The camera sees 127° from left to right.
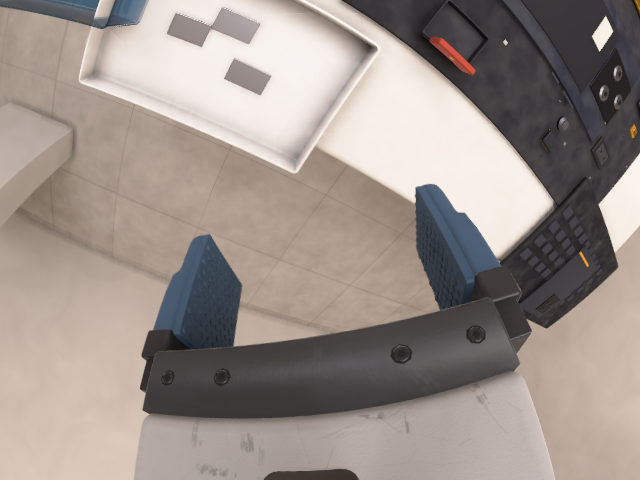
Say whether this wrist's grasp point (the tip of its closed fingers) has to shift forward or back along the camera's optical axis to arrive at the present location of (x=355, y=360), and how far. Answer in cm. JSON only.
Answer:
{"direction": "back", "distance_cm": 7.1}

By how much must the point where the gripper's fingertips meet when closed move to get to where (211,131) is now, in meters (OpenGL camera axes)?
(-0.152, 0.154, -0.239)

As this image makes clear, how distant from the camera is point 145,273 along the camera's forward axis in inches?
65.31

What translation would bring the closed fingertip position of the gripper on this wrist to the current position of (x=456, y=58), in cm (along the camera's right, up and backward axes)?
(17.5, 23.2, -15.9)

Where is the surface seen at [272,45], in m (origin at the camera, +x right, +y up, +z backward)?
(-0.064, 0.262, -0.327)

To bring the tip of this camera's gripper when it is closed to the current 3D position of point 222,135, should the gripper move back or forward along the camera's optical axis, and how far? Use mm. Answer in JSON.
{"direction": "forward", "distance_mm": 247}

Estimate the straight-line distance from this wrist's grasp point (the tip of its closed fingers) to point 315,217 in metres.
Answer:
1.343

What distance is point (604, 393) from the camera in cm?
125.0

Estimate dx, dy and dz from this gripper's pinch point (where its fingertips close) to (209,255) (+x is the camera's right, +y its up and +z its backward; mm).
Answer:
(-47, -6, 13)

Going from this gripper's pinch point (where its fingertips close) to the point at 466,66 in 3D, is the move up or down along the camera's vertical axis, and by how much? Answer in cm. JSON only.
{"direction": "up", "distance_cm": 22.6}

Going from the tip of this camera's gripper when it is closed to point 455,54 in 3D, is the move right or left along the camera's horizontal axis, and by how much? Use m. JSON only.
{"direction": "right", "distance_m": 0.172}

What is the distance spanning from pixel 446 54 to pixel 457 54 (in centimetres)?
2.0

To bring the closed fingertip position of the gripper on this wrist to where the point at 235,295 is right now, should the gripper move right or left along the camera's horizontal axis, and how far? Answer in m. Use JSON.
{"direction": "left", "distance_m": 0.041}

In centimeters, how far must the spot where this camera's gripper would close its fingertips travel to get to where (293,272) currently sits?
162.2

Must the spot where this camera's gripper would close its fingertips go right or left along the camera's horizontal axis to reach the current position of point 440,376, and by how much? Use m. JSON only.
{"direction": "right", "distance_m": 0.026}

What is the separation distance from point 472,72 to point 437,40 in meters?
0.064

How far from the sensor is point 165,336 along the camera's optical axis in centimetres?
8.3

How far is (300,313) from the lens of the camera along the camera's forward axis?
202.8 cm

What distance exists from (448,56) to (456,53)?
0.067ft

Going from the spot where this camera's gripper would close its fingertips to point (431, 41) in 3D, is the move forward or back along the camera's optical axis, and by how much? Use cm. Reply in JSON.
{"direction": "forward", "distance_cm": 16.4}
